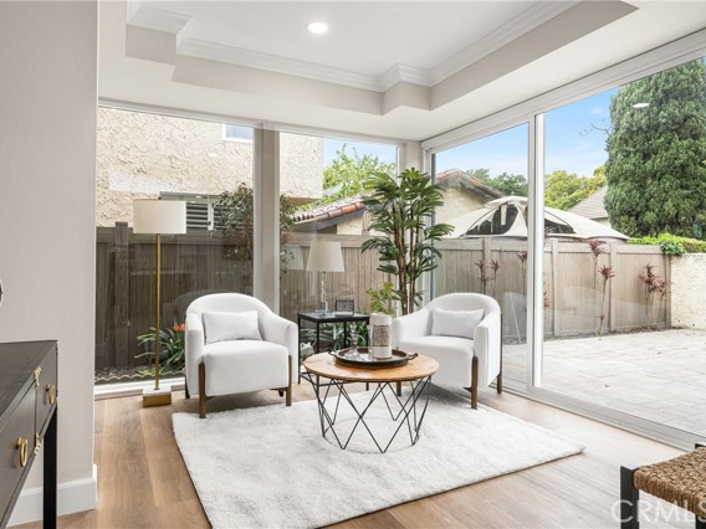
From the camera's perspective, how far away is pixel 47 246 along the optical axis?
7.31 feet

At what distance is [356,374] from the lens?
2823mm

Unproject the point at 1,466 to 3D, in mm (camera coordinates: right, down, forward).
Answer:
(-769, 442, 1071)

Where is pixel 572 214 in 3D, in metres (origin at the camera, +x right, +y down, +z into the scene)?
(1.75, -0.40, 3.96)

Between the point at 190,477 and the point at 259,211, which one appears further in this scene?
the point at 259,211

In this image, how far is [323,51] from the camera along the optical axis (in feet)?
13.3

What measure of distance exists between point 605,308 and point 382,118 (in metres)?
2.63

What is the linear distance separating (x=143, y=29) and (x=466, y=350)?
10.9 ft

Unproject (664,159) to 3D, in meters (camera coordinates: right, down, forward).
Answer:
(2.03, -0.68, 3.23)

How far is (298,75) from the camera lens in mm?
4320

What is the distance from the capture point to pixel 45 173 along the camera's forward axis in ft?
7.30

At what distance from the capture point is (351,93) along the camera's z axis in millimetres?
4567

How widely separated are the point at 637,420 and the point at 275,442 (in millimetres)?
2419

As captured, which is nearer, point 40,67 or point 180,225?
point 40,67

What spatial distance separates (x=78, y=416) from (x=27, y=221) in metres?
0.92

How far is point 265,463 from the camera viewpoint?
270cm

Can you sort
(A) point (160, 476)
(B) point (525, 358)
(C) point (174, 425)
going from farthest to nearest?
(B) point (525, 358) > (C) point (174, 425) > (A) point (160, 476)

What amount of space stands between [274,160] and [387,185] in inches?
45.6

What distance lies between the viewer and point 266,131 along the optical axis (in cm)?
490

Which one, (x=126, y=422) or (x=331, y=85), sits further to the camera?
(x=331, y=85)

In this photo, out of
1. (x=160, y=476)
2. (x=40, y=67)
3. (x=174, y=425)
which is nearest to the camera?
(x=40, y=67)

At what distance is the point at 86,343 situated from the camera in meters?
2.30

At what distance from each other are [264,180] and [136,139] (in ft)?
3.94
